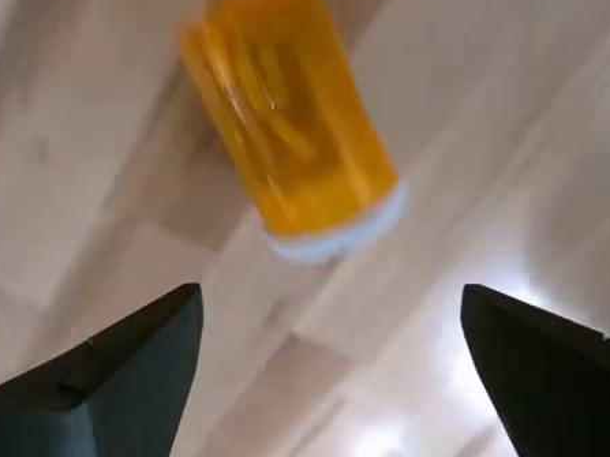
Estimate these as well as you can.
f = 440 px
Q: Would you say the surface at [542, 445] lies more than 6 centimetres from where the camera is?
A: Yes.
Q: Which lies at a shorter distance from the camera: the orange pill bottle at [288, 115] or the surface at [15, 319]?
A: The orange pill bottle at [288, 115].
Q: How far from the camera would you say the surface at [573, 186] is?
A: Approximately 18 centimetres.
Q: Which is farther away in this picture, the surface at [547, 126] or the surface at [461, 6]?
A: The surface at [547, 126].
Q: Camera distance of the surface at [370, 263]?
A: Approximately 18 centimetres.
